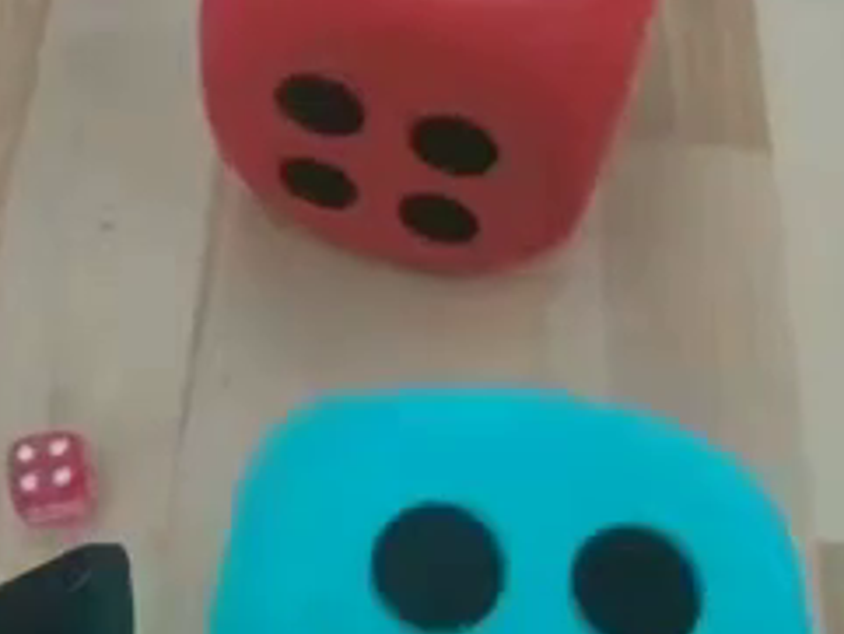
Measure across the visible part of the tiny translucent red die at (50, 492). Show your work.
True size ≈ 1.8 cm
Opposite edges: (50, 432), (50, 527)
Apparent size = 527 − 432 = 95 px
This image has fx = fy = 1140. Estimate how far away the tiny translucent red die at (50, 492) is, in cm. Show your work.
Depth = focal length × true size / apparent size = 1140 × 1.8 / 95 = 21.6 cm
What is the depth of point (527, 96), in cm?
19.7
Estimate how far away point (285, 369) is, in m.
0.24
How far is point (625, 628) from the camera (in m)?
0.14
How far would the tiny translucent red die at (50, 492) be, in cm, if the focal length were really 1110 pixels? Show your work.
Depth = focal length × true size / apparent size = 1110 × 1.8 / 95 = 21.0 cm
